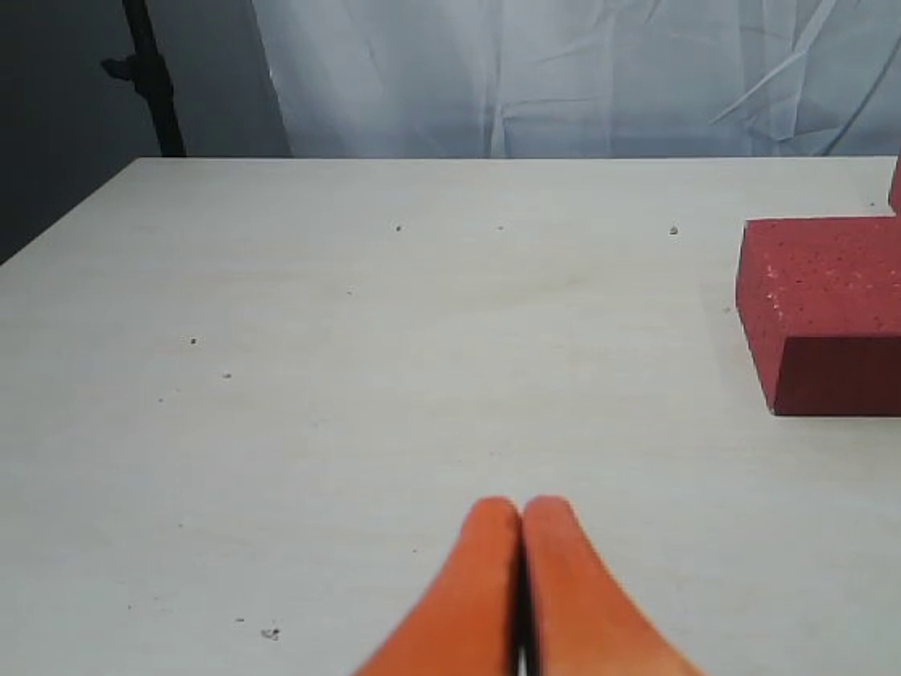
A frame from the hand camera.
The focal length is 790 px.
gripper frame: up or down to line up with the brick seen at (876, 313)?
down
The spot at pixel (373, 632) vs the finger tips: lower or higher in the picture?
lower
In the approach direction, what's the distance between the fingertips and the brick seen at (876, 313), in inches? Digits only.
10.1
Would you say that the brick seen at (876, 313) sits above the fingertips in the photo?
yes
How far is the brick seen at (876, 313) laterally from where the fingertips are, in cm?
right: 17.0
